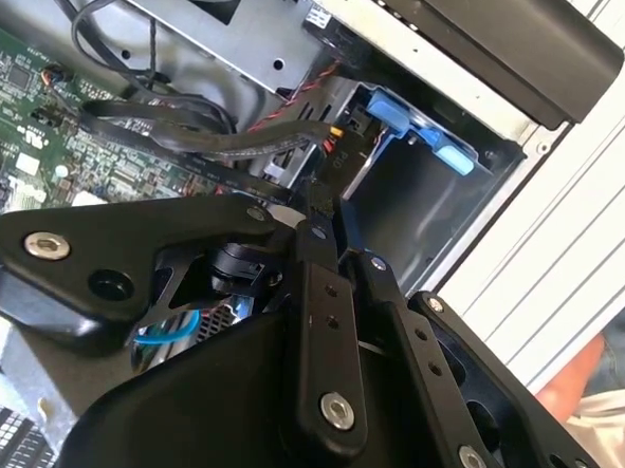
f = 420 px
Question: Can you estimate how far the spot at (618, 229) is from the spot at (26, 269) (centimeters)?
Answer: 43.8

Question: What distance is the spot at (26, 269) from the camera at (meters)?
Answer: 0.064

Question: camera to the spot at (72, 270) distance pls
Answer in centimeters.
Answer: 6.8

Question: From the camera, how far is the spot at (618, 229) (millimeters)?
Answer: 369

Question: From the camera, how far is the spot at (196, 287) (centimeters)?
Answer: 10.7

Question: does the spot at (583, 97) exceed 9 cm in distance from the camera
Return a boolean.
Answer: true

